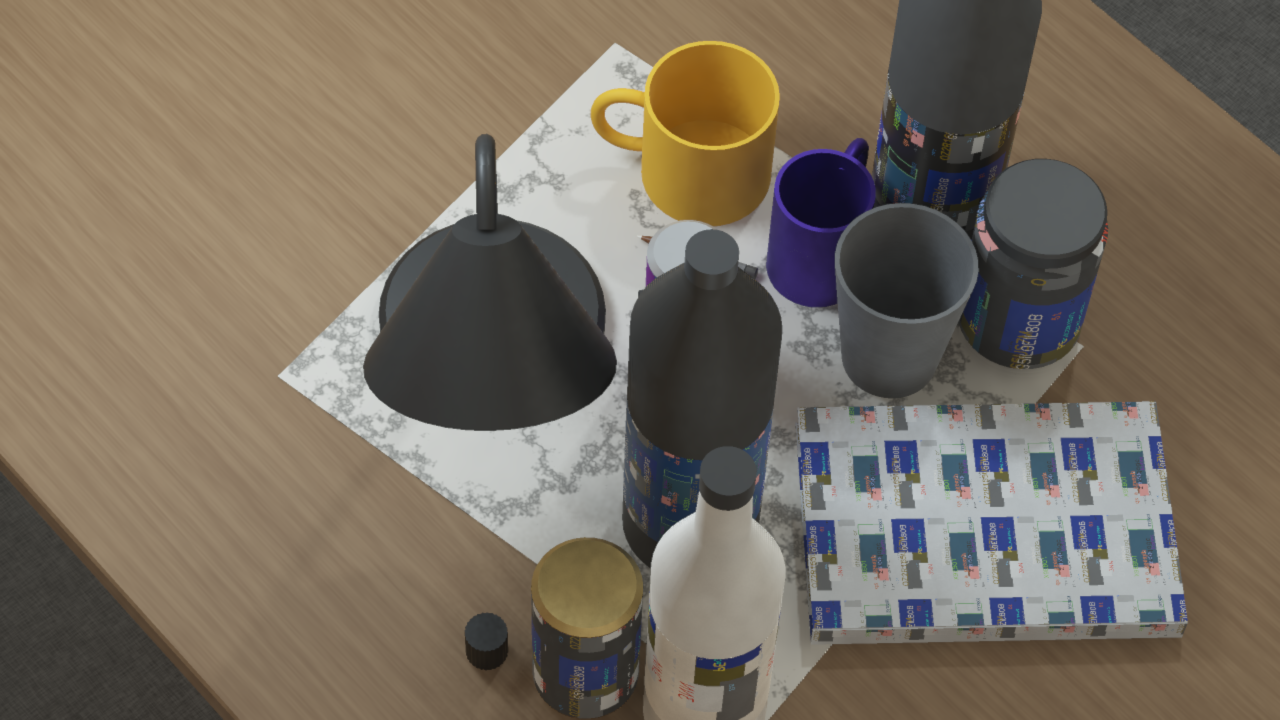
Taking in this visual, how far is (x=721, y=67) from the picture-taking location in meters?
2.011

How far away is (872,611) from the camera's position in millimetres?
1850

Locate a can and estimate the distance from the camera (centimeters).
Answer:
[586, 627], 172.8 centimeters

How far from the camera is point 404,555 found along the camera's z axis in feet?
6.192

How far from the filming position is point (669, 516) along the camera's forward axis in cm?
181.5

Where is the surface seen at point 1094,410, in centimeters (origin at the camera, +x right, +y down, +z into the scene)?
(29.5, 3.3, 193.0)

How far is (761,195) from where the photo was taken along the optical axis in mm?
2025

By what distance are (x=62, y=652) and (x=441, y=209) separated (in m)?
0.833

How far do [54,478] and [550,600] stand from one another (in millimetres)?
373

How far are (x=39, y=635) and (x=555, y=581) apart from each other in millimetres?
1062

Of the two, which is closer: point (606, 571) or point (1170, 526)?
point (606, 571)

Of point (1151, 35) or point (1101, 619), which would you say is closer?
point (1101, 619)

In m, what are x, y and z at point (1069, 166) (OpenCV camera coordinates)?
(0.273, -0.123, 1.890)

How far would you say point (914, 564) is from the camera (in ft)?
6.128

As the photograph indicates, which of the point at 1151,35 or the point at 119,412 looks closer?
the point at 119,412

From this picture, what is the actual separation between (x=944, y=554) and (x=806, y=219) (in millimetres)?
271

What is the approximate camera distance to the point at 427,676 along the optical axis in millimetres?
1844

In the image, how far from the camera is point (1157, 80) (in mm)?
2098

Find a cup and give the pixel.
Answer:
[901, 283]
